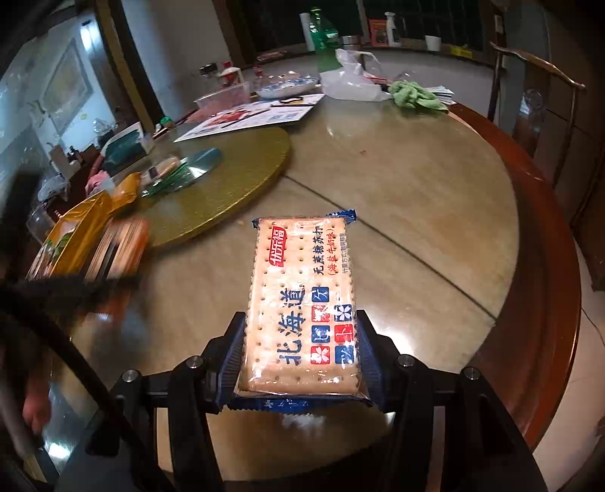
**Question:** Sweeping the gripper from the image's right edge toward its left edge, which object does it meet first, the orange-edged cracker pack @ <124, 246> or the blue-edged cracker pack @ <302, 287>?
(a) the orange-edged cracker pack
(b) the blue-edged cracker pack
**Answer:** b

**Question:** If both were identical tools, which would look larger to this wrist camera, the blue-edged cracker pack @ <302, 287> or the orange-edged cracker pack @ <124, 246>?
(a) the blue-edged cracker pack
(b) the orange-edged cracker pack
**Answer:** a

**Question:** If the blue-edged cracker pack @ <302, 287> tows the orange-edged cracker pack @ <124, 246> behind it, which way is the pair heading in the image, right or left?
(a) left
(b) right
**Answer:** b

